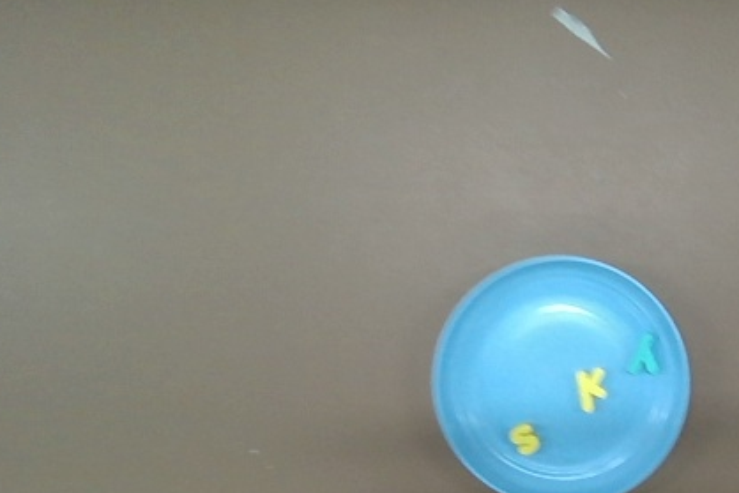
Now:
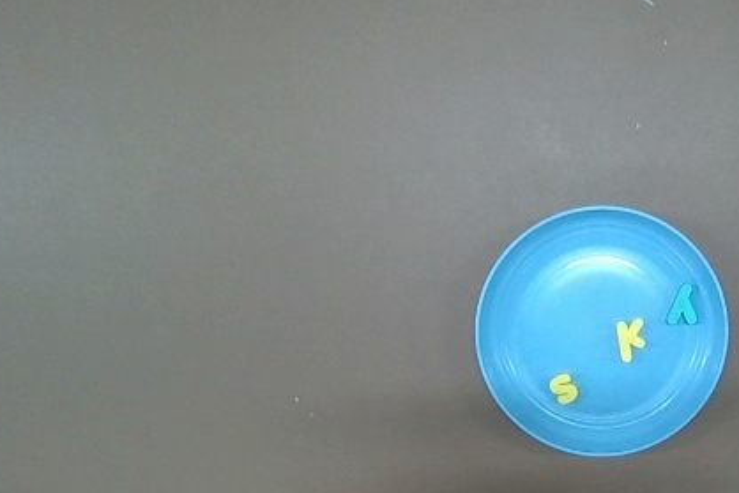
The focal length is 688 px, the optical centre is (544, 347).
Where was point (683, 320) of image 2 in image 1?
[644, 370]
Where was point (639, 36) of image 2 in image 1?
[596, 87]
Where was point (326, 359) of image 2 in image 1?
[284, 411]
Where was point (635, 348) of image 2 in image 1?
[596, 398]
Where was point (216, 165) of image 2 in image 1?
[173, 216]
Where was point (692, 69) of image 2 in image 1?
[649, 120]
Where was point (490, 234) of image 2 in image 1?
[450, 284]
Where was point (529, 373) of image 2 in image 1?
[490, 424]
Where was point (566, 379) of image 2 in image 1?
[527, 429]
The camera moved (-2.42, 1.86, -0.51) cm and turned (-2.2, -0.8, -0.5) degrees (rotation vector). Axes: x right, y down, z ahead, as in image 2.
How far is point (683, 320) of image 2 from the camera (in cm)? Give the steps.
Match in image 1: (644, 370)
Lens distortion: small
Without the rotation = (644, 370) rotated by (2.2, 0.8, 0.5) degrees = (654, 345)
Parallax in x = 654 - 683 = -29 px
Pixels from centre = 654 - 544 = 110 px
Depth = (focal length × move right - pixels from centre × move ahead) / parallax = (688 × (-2.42) - 110 × (-0.51)) / (-29) = (-1664.96 - (-56.1)) / (-29) = -1608.86 / (-29) = 55.5 cm
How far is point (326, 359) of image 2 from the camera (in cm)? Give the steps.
Match in image 1: (284, 411)
Lens distortion: small
Without the rotation = (284, 411) rotated by (2.2, 0.8, 0.5) degrees = (295, 382)
Parallax in x = 295 - 326 = -31 px
Pixels from centre = 295 - 544 = -249 px
Depth = (focal length × move right - pixels from centre × move ahead) / parallax = (688 × (-2.42) - (-249) × (-0.51)) / (-31) = (-1664.96 - 126.99) / (-31) = -1791.95 / (-31) = 57.8 cm
